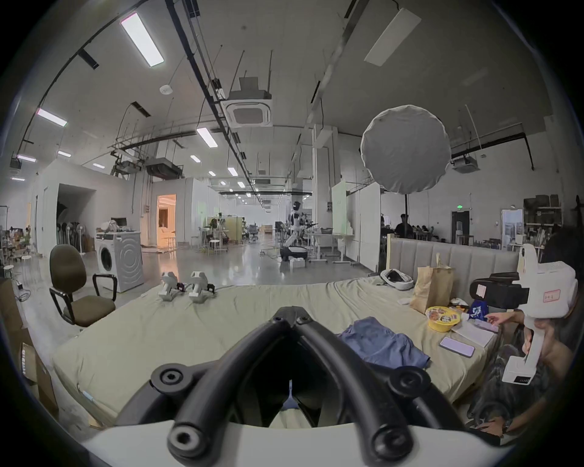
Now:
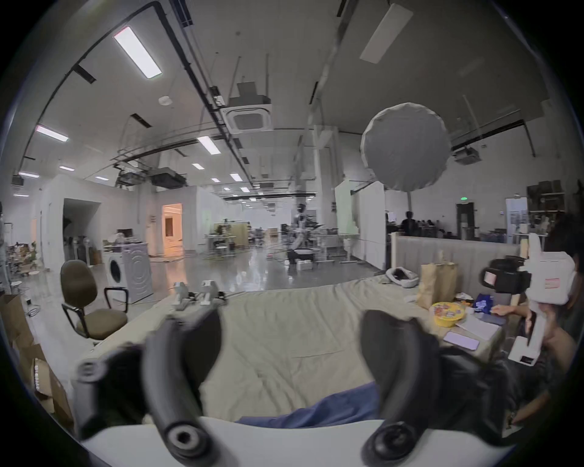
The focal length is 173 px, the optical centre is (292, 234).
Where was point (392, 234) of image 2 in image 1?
[388, 236]
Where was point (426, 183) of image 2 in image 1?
[425, 186]
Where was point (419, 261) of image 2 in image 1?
[414, 264]
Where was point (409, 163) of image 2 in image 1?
[408, 165]
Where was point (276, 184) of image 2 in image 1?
[272, 181]
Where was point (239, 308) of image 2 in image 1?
[228, 301]
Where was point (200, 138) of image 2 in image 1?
[199, 129]
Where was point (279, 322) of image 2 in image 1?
[268, 317]
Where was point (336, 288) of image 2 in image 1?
[328, 286]
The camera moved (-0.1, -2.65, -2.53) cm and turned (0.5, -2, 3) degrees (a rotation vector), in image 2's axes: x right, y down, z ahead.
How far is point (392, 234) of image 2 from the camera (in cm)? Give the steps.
Same point in image 1: (388, 236)
Lens distortion: too large to triangulate
Depth ≈ 143.7 cm
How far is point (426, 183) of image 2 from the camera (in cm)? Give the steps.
Same point in image 1: (425, 186)
Lens distortion: too large to triangulate
Depth ≈ 124.1 cm
